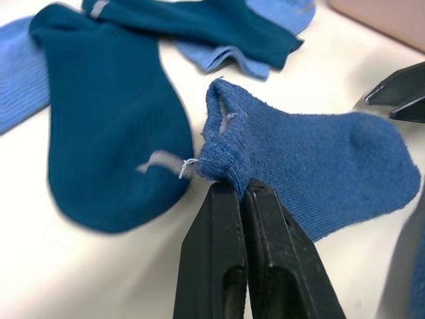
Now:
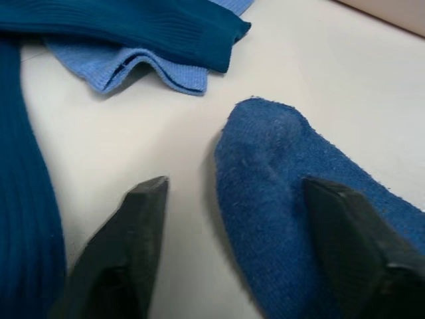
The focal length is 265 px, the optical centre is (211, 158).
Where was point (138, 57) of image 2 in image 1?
[229, 52]
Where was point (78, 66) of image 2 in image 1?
[191, 54]
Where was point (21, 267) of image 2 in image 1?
[174, 136]
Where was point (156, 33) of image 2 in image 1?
[239, 40]
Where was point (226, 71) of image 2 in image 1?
[282, 69]
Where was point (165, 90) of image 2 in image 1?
[242, 74]
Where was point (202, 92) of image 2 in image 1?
[265, 79]
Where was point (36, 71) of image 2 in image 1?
[167, 55]
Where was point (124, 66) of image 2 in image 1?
[220, 56]
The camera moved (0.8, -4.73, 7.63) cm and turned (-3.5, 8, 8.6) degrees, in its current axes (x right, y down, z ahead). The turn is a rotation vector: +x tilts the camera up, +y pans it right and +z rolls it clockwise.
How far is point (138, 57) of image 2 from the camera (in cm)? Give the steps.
Same point in image 1: (229, 52)
Lens distortion: small
Corrected for the turn = (229, 52) rotated by (3.5, -8, -8.6) degrees = (174, 33)
Disparity in x = 174 - 138 = 36 px
Pixels from centre = 174 - 211 = -37 px
Depth = (focal length · move right - pixels from centre · move ahead) / disparity = (265 · 0.8 - (-37) · 7.63) / 36 = (212 - (-282.31)) / 36 = 494.31 / 36 = 13.7 cm
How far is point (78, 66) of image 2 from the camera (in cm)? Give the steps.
Same point in image 1: (191, 54)
Lens distortion: small
Corrected for the turn = (191, 54) rotated by (3.5, -8, -8.6) degrees = (135, 39)
Disparity in x = 135 - 78 = 57 px
Pixels from centre = 135 - 211 = -76 px
Depth = (focal length · move right - pixels from centre · move ahead) / disparity = (265 · 0.8 - (-76) · 7.63) / 57 = (212 - (-579.88)) / 57 = 791.88 / 57 = 13.9 cm
